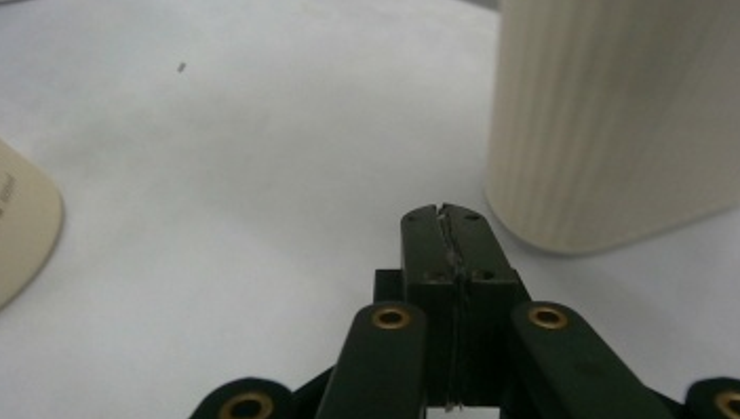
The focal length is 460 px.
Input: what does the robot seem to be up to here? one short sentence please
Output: it seems to be hovering over a white surface with its gripper closed and empty.
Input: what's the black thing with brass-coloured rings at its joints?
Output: a robot gripper
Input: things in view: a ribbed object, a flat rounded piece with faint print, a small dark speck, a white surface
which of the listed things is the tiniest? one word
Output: speck
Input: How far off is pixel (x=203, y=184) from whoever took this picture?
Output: 18.9 centimeters
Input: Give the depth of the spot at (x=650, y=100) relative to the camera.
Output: 9.2 centimeters
